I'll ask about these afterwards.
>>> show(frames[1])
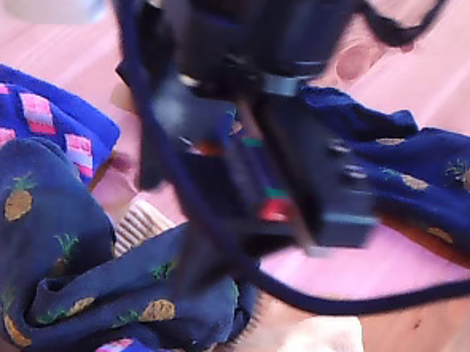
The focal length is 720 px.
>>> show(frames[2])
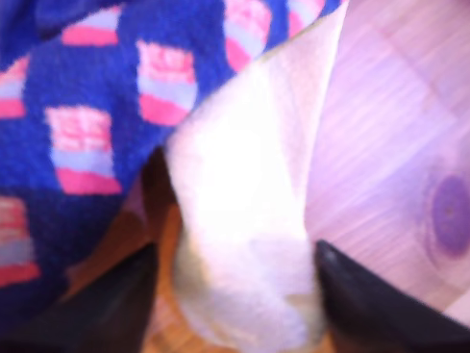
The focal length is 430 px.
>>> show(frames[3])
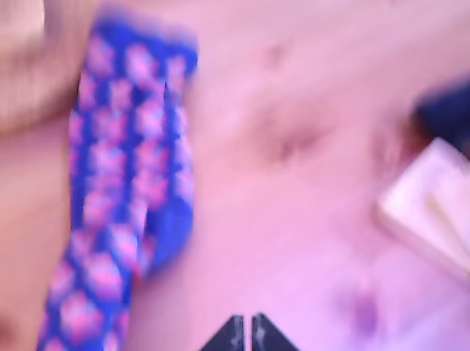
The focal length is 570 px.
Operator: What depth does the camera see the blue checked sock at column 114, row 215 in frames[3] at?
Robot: about 32.9 centimetres
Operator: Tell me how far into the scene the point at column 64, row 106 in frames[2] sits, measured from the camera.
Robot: about 10.0 centimetres
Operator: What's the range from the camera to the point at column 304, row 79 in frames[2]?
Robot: about 15.3 centimetres
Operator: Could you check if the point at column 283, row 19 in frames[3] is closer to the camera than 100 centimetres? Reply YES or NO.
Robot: YES
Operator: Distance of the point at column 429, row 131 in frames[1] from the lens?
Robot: about 42.5 centimetres
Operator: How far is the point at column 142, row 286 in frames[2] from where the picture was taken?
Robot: about 11.5 centimetres
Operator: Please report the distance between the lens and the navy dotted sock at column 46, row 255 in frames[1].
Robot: about 30.2 centimetres
